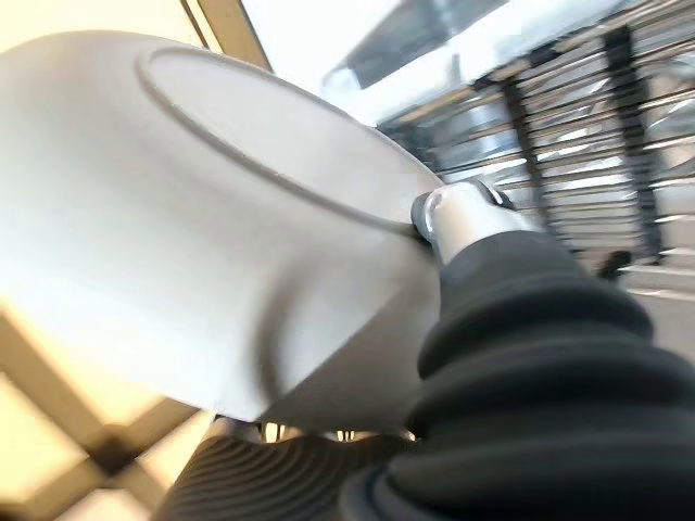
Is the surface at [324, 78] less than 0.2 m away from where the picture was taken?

no

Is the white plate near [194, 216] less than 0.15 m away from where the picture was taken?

yes

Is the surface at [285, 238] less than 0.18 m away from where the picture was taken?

yes

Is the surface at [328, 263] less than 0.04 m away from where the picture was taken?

no

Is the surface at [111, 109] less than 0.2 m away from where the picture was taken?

yes

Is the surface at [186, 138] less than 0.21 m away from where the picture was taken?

yes

